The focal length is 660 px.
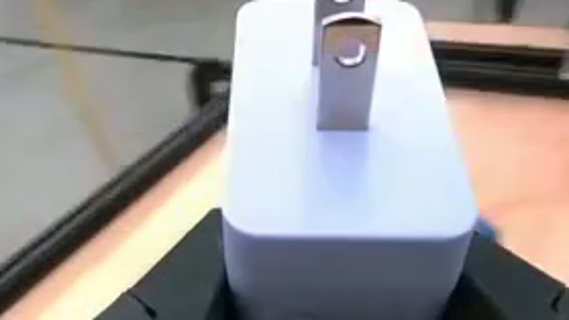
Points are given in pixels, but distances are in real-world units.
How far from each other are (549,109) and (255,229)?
0.57 meters

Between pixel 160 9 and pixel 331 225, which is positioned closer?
pixel 331 225

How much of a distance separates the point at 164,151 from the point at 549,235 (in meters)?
0.31

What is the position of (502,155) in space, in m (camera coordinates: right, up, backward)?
(0.173, 0.004, -0.534)

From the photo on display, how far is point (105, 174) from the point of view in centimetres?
232.7

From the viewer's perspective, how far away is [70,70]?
10.040ft

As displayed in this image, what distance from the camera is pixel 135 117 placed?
2721mm

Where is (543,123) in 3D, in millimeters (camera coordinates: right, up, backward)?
(220, 32, -572)

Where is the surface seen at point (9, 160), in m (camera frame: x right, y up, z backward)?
(-1.067, 0.001, -2.516)

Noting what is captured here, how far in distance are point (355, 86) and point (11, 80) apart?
3.47m

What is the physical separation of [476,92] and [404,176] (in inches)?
23.02

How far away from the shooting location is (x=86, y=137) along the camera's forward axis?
2.60 meters

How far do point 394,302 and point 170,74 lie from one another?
10.133ft

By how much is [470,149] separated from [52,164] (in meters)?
2.15

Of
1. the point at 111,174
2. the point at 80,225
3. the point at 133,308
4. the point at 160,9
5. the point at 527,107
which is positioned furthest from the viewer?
the point at 160,9

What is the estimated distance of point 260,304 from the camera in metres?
0.08

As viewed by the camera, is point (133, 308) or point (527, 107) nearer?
point (133, 308)

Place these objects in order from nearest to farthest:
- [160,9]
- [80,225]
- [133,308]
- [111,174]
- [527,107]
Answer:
1. [133,308]
2. [80,225]
3. [527,107]
4. [111,174]
5. [160,9]

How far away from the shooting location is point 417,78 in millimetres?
93

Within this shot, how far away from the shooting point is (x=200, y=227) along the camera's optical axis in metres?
0.10

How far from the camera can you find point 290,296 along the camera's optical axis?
8.1 centimetres

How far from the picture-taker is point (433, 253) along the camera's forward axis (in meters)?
0.08

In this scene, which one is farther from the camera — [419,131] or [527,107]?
[527,107]
